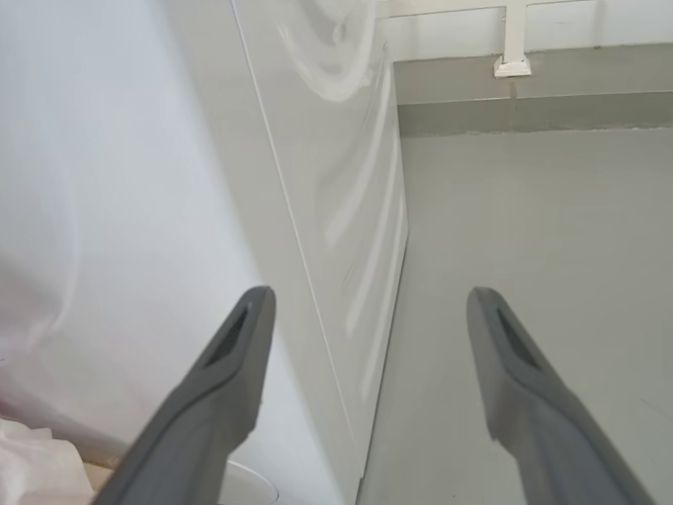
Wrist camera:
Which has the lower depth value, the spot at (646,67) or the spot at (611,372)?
spot at (611,372)

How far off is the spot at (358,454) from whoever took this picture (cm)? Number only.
45.9

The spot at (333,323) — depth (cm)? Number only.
37.2

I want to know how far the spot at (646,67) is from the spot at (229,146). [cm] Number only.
108.6

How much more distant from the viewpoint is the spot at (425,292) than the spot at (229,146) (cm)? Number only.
46.8

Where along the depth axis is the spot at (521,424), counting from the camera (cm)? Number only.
8.1

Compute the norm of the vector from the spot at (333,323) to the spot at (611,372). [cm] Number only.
36.6

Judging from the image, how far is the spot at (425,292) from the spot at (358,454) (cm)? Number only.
28.4

